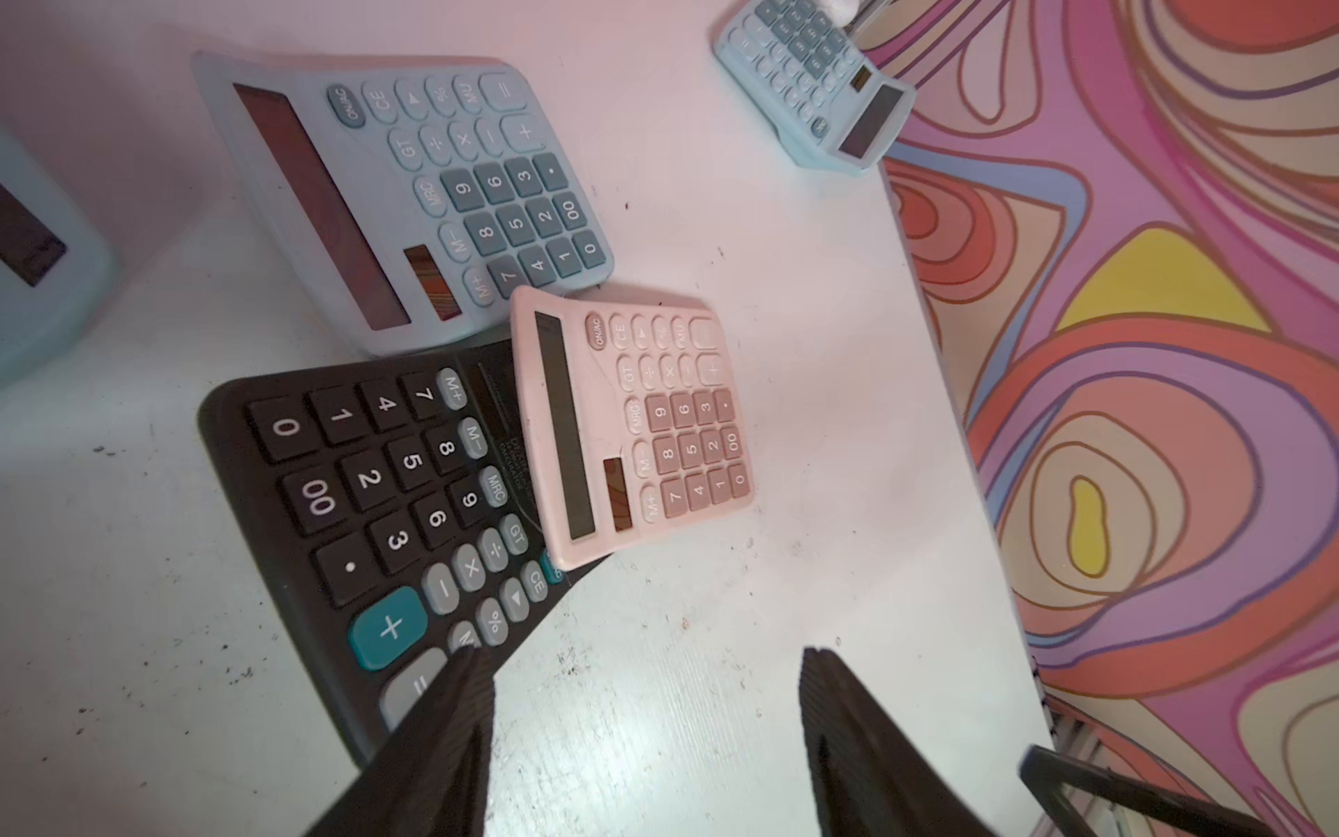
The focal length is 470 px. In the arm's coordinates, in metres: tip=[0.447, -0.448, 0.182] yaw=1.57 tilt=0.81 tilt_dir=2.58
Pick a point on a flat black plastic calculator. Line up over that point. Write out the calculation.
Flat black plastic calculator: pixel (376, 507)
Spot straight below the gripper: (532, 588)
Gap right in the picture ≈ -0.059 m
Gap up in the picture ≈ 0.032 m
Picture right, in the arm's axes = (cos(yaw), sin(yaw)) = (cos(1.57), sin(1.57)) = (0.001, 1.000)
Picture up, in the arm's axes = (-sin(yaw), cos(yaw)) = (-1.000, 0.001)
Move = gap right × picture right + gap up × picture up = -0.059 × (0.001, 1.000) + 0.032 × (-1.000, 0.001) = (-0.032, -0.059) m
Goal = tip + move = (0.447, -0.448) + (-0.032, -0.059) = (0.415, -0.507) m
Distance to move = √((-0.032)² + (-0.059)²) = 0.067 m
Lined up before moving (within 0.02 m)? 0.067 ≥ 0.02, so no
